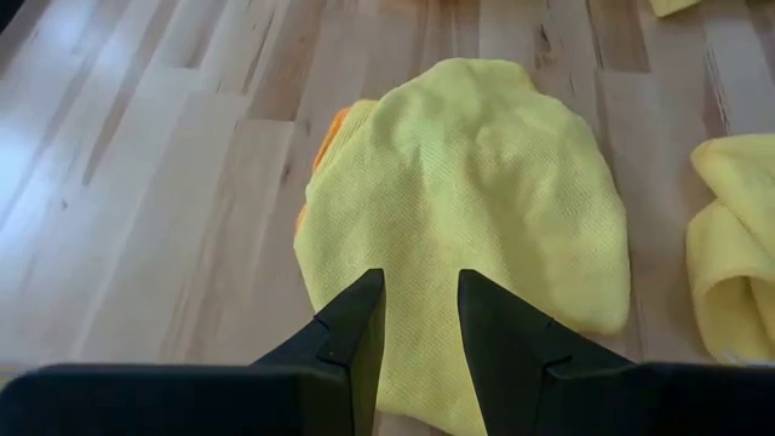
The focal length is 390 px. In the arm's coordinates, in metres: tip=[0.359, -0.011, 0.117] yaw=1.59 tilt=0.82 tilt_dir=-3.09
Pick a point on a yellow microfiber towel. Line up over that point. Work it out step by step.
Yellow microfiber towel: pixel (461, 182)
Going straight down, the gripper lands at: (420, 347)
Error right in the image ~ 0.022 m
Error up in the image ~ 0.075 m
Image right, in the arm's axes = (cos(yaw), sin(yaw)) = (cos(1.59), sin(1.59)) = (-0.019, 1.000)
Image up, in the arm's axes = (-sin(yaw), cos(yaw)) = (-1.000, -0.019)
Move = error right * image right + error up * image up = 0.022 * (-0.019, 1.000) + 0.075 * (-1.000, -0.019) = (-0.075, 0.021) m
Goal = tip + move = (0.359, -0.011) + (-0.075, 0.021) = (0.284, 0.010) m
Length of the move = sqrt((-0.075)**2 + 0.021**2) = 0.078 m
Already lined up (within 0.02 m)? 0.078 >= 0.02, so no
